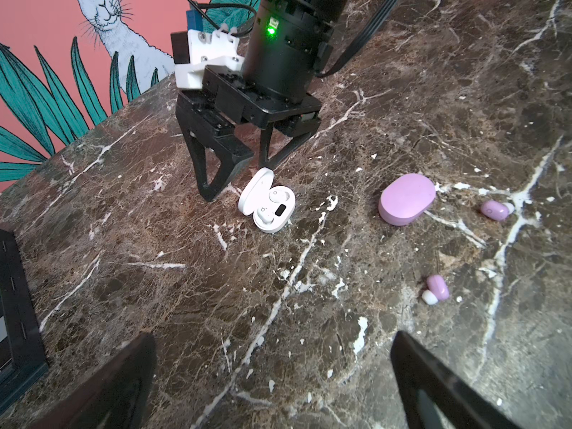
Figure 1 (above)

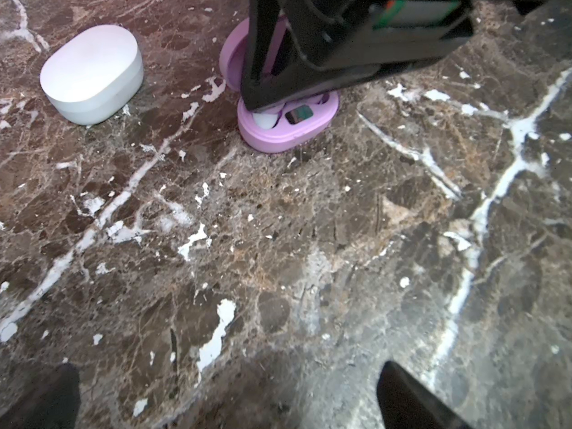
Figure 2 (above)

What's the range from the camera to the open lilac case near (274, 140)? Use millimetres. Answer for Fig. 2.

About 164 mm.

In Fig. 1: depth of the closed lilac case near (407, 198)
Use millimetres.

About 262 mm.

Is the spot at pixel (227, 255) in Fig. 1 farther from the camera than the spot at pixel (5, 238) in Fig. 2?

Yep.

